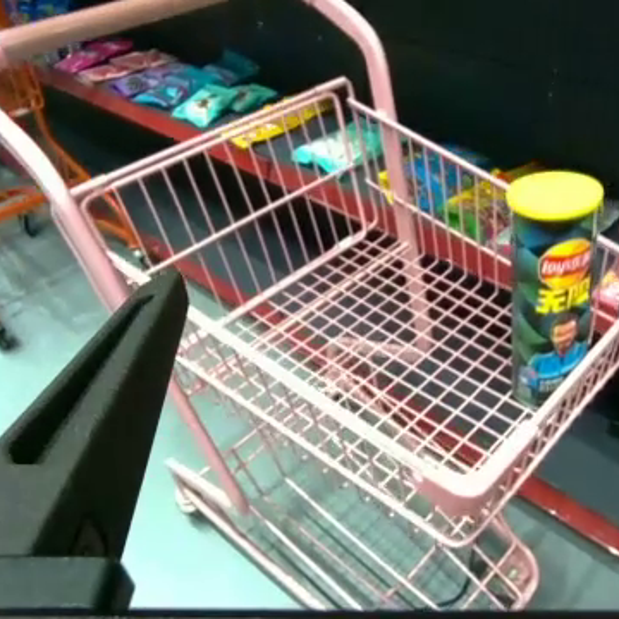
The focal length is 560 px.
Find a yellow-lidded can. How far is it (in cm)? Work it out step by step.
Position in the image: (556, 198)
Opposite edges: (513, 288), (590, 288)
Size in the image = 590 - 513 = 77 px
Real size ≈ 6.1 cm
Depth = focal length · real size / size in the image = 560 · 6.1 / 77 = 44.4 cm
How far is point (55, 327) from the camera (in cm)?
156.4
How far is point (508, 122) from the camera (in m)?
1.033
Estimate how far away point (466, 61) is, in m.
1.011
